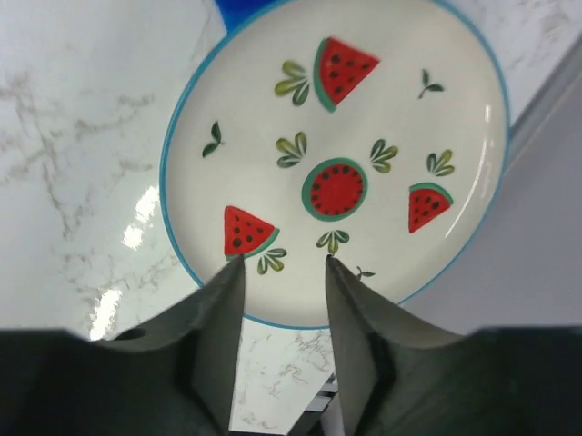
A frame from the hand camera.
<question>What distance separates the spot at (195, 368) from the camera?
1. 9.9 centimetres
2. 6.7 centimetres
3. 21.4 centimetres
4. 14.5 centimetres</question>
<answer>2.</answer>
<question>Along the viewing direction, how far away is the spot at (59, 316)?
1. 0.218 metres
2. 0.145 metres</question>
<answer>1.</answer>
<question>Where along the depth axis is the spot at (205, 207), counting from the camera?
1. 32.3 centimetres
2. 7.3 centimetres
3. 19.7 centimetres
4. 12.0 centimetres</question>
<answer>3.</answer>
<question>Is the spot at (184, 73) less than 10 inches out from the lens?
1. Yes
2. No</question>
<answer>1.</answer>
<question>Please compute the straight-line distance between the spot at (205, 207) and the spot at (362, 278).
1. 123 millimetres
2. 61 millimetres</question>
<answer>1.</answer>
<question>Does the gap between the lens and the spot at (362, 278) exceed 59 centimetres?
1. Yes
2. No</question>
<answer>2.</answer>
